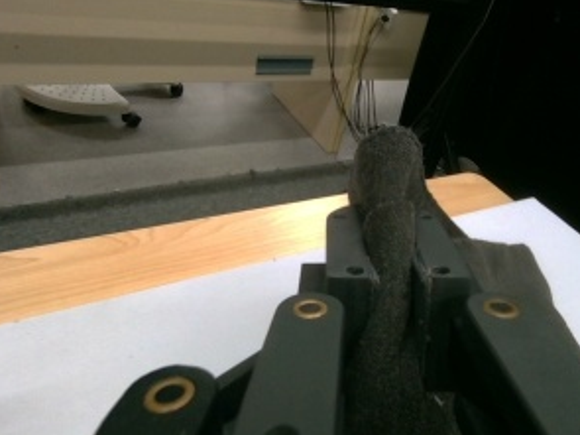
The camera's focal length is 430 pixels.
* **farther item, the desk at x=162, y=40 vs the small grey plate at x=291, y=65:** The small grey plate
* **farther one between the point at x=457, y=56 and the point at x=406, y=229:** The point at x=457, y=56
* **the point at x=394, y=4-the point at x=50, y=170 closer to camera:** The point at x=394, y=4
* **estimated depth of the point at x=266, y=191:** 5.0 feet
* **depth to the point at x=345, y=148:** 6.0 feet
* **the point at x=270, y=36 range from camera:** 4.5 feet
